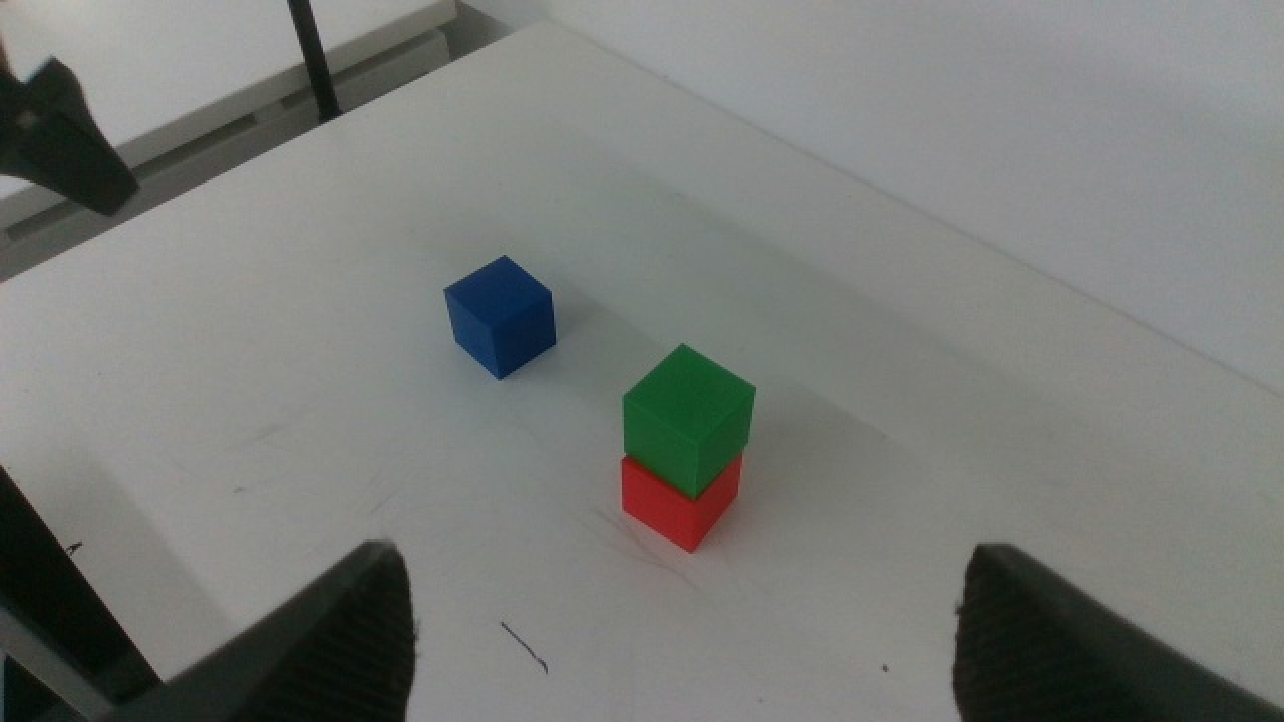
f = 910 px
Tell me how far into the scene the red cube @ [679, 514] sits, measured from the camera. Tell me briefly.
19.6 inches.
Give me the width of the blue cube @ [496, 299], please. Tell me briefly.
Approximately 2.8 inches.
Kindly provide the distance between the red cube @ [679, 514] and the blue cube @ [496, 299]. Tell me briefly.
approx 7.4 inches
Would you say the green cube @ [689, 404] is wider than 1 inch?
Yep
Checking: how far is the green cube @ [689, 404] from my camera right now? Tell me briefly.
The camera is 18.2 inches from the green cube @ [689, 404].
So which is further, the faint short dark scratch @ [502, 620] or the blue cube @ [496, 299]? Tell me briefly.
The blue cube is the farther one.
